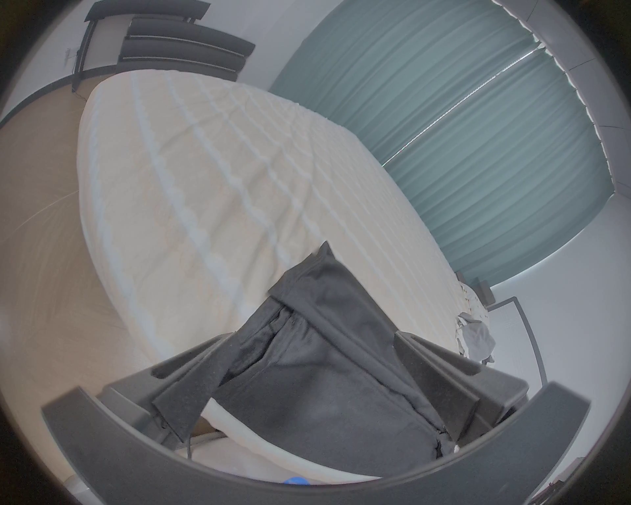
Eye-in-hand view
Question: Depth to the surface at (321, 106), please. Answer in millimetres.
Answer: It's 1415 millimetres away.

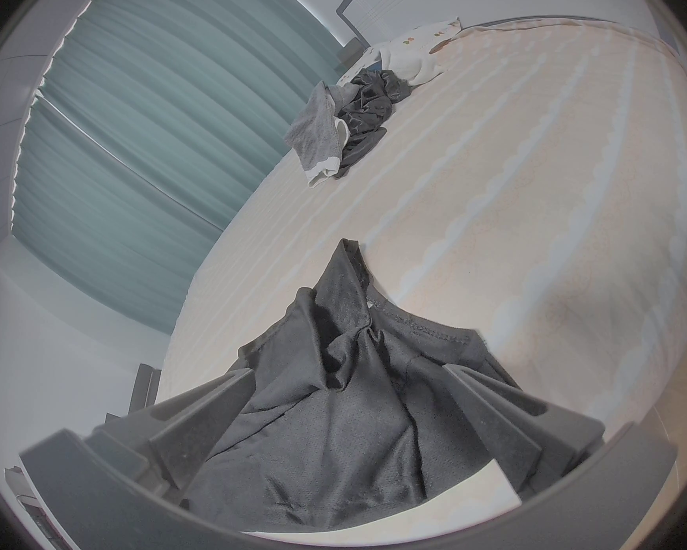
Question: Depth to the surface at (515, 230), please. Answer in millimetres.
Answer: It's 116 millimetres away.

